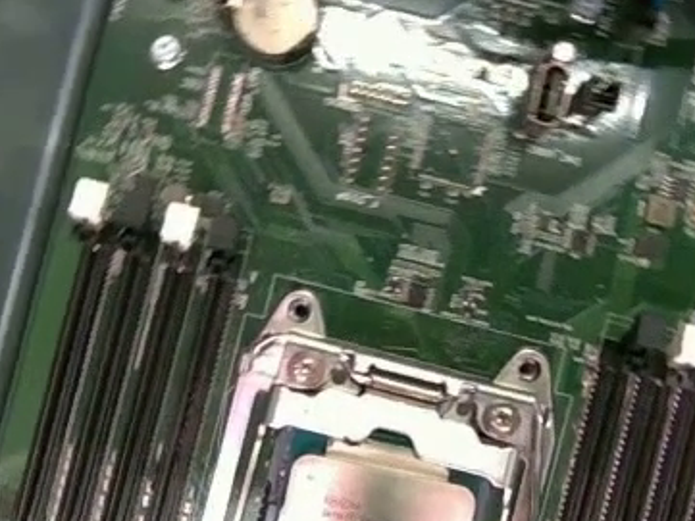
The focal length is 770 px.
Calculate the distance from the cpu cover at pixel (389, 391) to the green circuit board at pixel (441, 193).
48mm
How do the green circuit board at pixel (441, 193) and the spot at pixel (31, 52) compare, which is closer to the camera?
the spot at pixel (31, 52)
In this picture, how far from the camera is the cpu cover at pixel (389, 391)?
176mm
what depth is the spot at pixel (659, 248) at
183mm
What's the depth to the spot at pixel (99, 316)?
177mm
